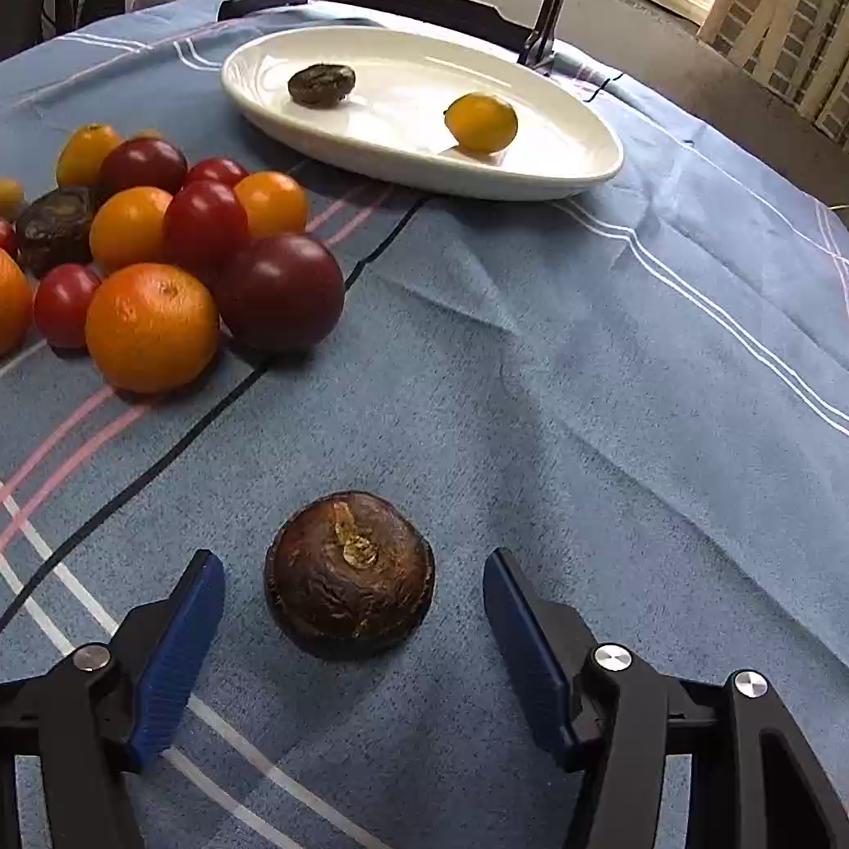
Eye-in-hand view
Q1. Suppose a tracker confused the two and placed the orange @ (150, 323) at the wrinkled dark brown fruit @ (351, 572)'s location. In the image, is its error toward the right or left? Return JSON.
A1. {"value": "right"}

Q2. If the arm must stay on the far side of the orange @ (150, 323) from the wrinkled dark brown fruit @ (351, 572), which side of the orange @ (150, 323) should it be on, left or right? Return JSON.
A2. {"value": "left"}

